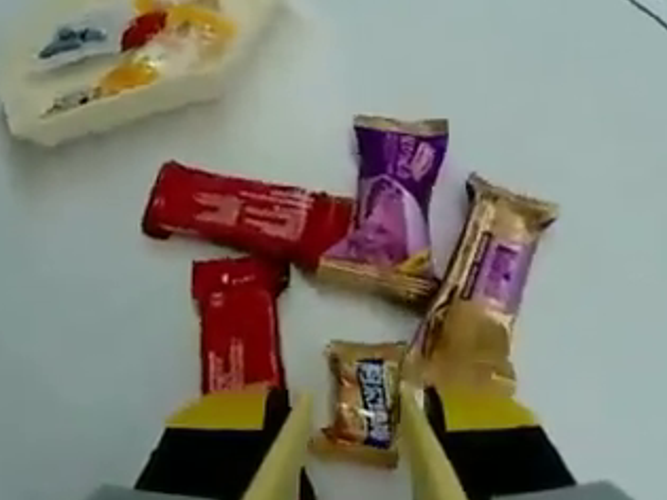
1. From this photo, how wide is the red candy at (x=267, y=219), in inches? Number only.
1.1
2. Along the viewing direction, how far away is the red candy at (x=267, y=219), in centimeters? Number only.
16.6
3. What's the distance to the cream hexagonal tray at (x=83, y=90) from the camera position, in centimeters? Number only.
22.3
